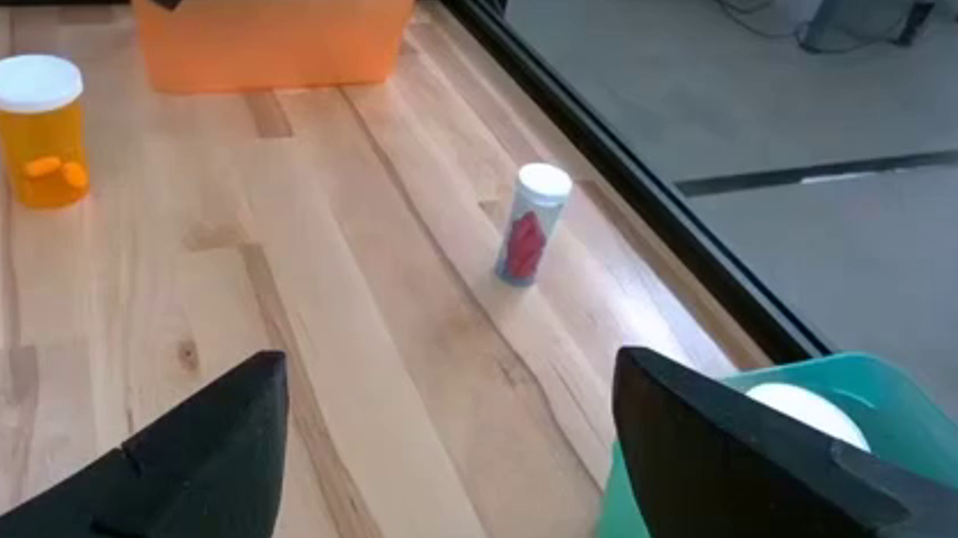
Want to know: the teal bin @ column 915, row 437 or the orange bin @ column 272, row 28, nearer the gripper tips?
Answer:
The teal bin
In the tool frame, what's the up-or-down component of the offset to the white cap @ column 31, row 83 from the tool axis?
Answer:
0.9 cm up
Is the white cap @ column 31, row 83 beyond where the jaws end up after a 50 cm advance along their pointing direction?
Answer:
Nope
